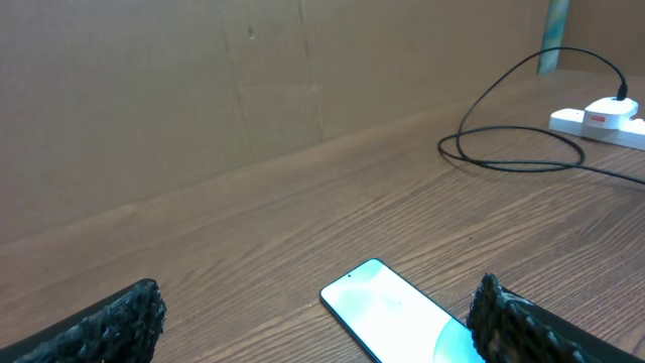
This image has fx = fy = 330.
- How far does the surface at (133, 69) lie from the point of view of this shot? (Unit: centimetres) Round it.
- 50 centimetres
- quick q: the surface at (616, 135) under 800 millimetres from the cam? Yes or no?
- Yes
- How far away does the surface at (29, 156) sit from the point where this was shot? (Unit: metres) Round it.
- 0.48 metres
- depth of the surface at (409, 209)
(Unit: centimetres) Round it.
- 43 centimetres
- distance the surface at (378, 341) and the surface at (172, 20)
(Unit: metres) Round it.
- 0.52 metres
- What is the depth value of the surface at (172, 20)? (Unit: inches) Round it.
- 20 inches
